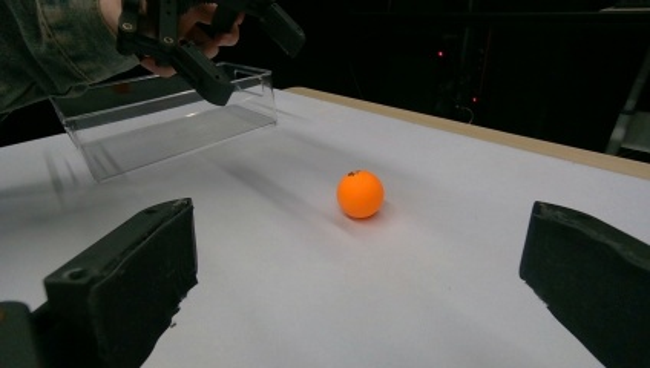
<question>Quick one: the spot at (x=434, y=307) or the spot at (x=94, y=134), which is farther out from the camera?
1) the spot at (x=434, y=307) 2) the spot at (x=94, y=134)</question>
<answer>2)</answer>
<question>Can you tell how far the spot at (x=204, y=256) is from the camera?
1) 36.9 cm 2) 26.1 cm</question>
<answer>2)</answer>
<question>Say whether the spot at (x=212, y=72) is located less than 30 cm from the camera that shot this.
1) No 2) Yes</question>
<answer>2)</answer>
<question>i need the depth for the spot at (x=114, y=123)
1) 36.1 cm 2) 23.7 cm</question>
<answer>1)</answer>
